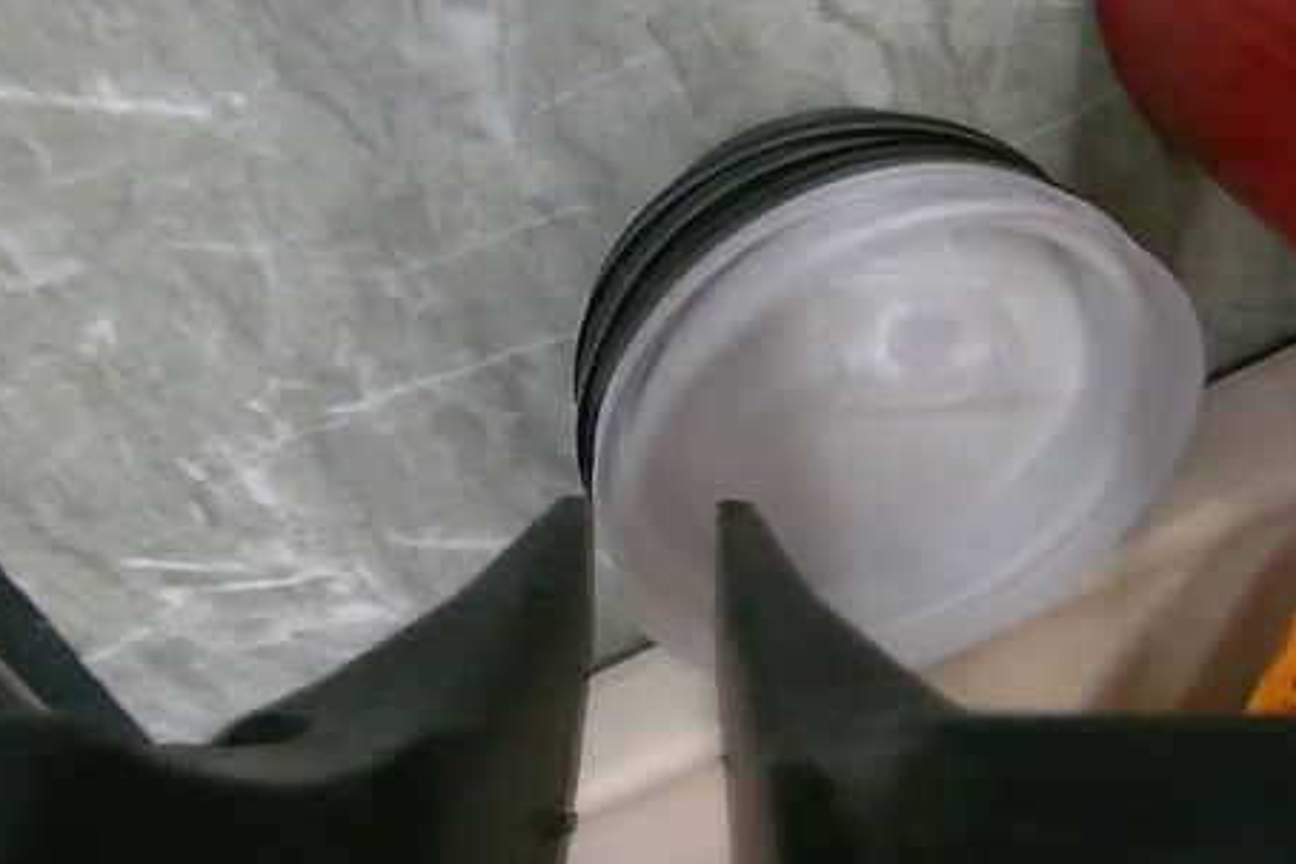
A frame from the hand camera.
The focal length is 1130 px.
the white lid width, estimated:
93 millimeters.
